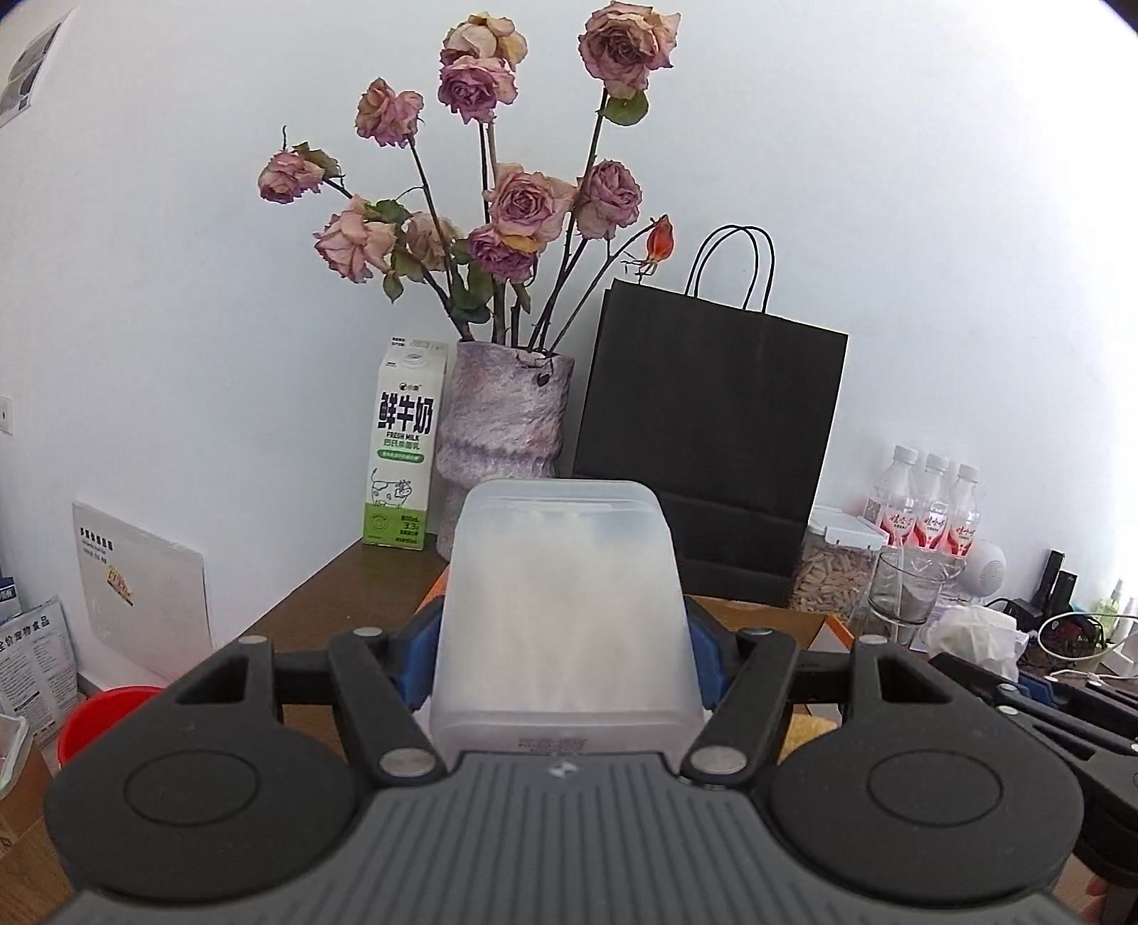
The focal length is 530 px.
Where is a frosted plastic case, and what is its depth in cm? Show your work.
Pixel: (562, 644)
Opposite edges: (442, 622), (686, 624)
Span in the image = √((686 − 442)² + (624 − 622)²) = 244 px
Physical span ≈ 5.4 cm
Depth = focal length × physical span / span in the image = 530 × 5.4 / 244 = 11.7 cm
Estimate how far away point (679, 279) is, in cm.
56.6
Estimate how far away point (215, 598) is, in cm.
72.3
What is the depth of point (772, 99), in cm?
51.2
